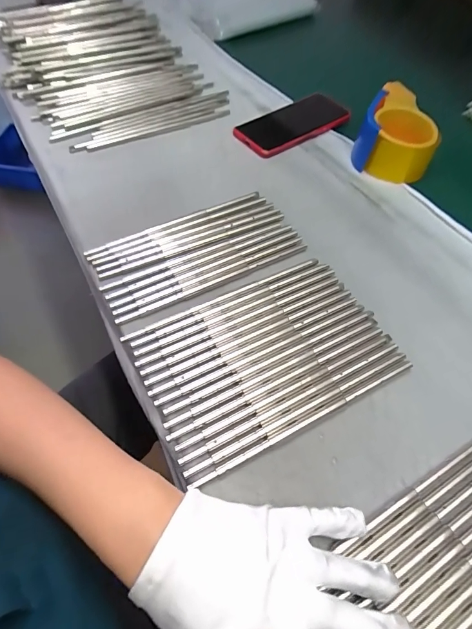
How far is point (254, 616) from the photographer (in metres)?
0.206

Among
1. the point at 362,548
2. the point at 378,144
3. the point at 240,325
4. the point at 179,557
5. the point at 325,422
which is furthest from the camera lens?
the point at 378,144

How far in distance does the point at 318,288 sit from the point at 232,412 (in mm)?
155

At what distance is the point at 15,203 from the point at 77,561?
1538 mm

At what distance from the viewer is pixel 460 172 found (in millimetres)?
589

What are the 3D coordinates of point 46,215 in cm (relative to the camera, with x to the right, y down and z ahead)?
(-70.0, -36.5, 140.3)

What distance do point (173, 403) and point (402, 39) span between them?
1.093m

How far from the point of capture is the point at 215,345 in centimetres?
34.5

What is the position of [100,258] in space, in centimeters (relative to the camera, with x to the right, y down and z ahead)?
(-14.2, -5.9, 40.1)

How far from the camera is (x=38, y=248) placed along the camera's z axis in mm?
1334

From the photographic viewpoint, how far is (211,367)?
33.3cm

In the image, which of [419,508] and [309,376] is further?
[309,376]

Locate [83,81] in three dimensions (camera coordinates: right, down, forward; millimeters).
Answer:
(-230, -351, 573)

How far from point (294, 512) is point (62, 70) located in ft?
2.174

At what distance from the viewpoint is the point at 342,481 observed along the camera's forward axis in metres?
0.288

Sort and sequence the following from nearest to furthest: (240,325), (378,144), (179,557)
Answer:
(179,557)
(240,325)
(378,144)

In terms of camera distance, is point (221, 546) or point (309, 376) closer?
point (221, 546)

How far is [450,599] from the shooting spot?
0.243 m

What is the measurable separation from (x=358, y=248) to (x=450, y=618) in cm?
31.2

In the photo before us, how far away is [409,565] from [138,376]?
24.3cm

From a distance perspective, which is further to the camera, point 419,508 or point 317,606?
point 419,508

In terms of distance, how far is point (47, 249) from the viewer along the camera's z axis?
1.337 metres

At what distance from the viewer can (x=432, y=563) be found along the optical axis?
25.3cm
